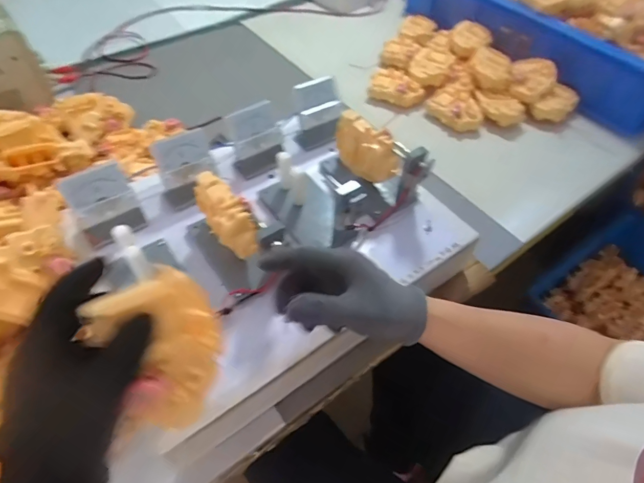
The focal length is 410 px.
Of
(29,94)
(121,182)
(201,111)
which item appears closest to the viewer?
(121,182)

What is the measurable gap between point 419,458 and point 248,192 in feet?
1.709

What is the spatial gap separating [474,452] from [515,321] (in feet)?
0.592

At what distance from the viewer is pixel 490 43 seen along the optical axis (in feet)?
2.543

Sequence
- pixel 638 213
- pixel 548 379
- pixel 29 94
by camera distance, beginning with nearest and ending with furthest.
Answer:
pixel 548 379 < pixel 29 94 < pixel 638 213

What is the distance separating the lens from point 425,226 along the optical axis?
0.483 meters

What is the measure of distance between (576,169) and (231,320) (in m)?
0.687

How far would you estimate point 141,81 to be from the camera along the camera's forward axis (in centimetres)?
83.5

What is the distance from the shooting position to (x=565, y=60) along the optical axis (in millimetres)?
717

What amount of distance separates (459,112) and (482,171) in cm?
14.6

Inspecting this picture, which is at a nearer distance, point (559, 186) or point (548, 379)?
point (548, 379)

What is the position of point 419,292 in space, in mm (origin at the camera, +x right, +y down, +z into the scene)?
(84, 45, 356)

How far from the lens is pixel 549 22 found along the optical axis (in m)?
0.714

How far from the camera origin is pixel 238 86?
0.808 m

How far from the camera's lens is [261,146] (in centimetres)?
50.9

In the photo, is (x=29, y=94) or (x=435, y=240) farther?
(x=29, y=94)

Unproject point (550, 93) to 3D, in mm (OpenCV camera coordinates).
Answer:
(399, -259, 711)

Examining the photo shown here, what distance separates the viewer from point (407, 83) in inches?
29.04

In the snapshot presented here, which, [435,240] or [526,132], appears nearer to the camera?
[435,240]

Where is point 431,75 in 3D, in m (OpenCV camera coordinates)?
(0.198, -0.301, 0.734)

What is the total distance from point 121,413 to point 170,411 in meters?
0.029

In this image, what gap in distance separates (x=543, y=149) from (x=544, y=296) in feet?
1.329

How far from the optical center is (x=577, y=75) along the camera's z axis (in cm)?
70.9
